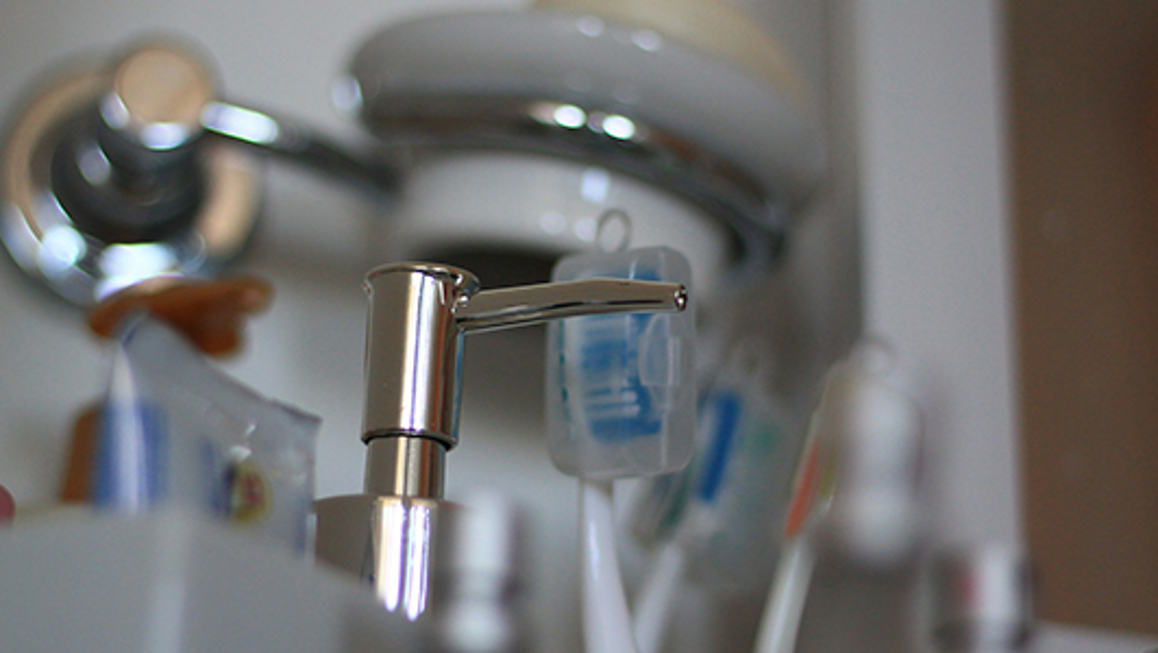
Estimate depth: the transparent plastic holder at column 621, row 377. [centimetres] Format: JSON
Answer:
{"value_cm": 34.1}
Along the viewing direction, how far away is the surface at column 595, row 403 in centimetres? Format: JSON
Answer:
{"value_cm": 34.1}
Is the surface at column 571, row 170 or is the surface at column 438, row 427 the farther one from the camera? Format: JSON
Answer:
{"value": "surface at column 571, row 170"}
